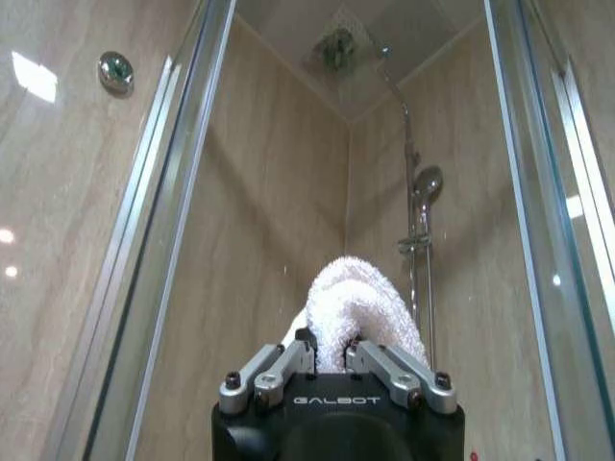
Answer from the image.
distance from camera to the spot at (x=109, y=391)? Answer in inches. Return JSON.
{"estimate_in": 17.4}
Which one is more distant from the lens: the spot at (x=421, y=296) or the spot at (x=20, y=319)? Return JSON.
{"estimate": "spot at (x=421, y=296)"}
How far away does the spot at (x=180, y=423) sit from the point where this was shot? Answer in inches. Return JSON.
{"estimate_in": 34.2}
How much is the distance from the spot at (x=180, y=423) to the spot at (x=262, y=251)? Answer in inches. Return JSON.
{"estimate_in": 19.5}
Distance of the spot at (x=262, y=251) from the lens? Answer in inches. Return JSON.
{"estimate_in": 45.8}
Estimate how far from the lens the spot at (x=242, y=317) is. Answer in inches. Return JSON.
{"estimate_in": 41.9}
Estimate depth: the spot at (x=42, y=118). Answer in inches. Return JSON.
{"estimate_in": 32.6}
